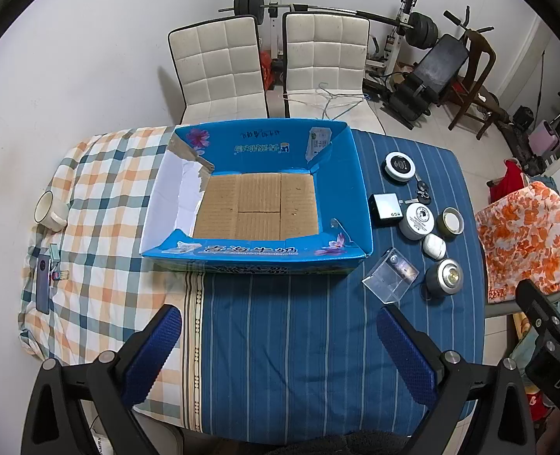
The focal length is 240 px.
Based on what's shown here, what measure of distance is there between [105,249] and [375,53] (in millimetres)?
2381

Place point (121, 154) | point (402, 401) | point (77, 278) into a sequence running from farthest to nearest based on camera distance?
point (121, 154) → point (77, 278) → point (402, 401)

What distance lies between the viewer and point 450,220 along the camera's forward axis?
1.393 feet

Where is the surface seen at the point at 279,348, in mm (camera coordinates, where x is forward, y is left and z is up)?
(364, 1, -201)

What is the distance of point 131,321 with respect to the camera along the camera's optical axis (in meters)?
0.373

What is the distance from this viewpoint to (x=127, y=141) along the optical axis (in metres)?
0.540

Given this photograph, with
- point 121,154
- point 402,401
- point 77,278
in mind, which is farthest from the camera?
point 121,154

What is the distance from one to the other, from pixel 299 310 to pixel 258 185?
0.254 metres

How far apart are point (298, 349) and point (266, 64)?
183.5 cm

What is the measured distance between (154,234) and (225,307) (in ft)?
0.568

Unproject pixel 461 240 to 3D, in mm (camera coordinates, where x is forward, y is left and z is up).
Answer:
(429, -413, -26)

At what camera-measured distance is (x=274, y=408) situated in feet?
1.051

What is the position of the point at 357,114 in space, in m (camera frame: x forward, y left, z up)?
(0.976, -0.357, 0.521)

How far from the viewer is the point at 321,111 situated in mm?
980

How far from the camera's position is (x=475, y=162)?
4.731 feet

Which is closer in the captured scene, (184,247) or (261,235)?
(184,247)

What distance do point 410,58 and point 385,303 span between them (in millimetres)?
2366

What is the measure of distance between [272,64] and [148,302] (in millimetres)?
1869

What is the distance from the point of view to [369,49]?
1593mm

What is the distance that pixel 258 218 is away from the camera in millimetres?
451

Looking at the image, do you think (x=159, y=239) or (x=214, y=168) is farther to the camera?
(x=214, y=168)

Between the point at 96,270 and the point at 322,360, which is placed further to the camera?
the point at 96,270

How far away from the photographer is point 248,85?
1001 mm
